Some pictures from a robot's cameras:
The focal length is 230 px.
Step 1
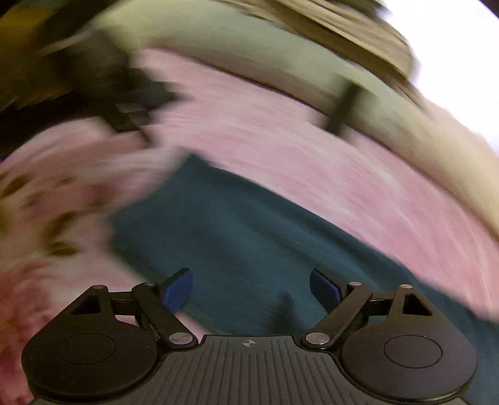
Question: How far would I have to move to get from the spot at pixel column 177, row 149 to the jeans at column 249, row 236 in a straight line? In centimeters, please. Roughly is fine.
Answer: 15 cm.

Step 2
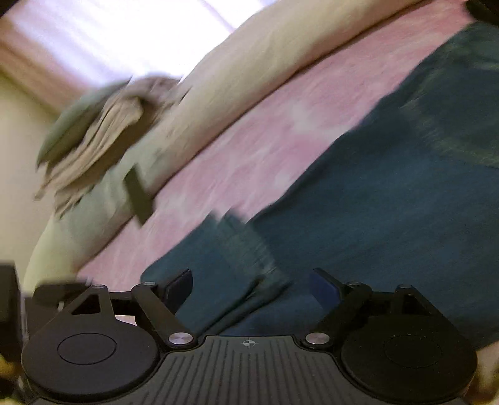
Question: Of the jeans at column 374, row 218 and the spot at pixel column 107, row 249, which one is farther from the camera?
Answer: The spot at pixel column 107, row 249.

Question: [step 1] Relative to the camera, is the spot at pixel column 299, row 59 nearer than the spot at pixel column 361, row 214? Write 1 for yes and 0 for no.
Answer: 0

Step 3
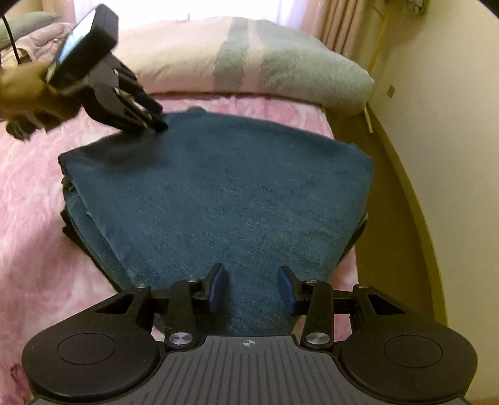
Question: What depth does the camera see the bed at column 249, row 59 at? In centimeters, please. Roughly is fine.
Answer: 45 cm.

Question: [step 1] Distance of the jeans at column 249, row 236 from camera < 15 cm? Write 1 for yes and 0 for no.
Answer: 0

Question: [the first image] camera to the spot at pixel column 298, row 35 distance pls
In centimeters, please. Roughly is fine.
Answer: 48 cm.

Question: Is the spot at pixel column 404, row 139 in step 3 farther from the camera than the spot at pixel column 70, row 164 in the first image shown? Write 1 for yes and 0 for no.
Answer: 1

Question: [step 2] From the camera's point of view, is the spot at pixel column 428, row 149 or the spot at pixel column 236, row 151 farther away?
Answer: The spot at pixel column 236, row 151.

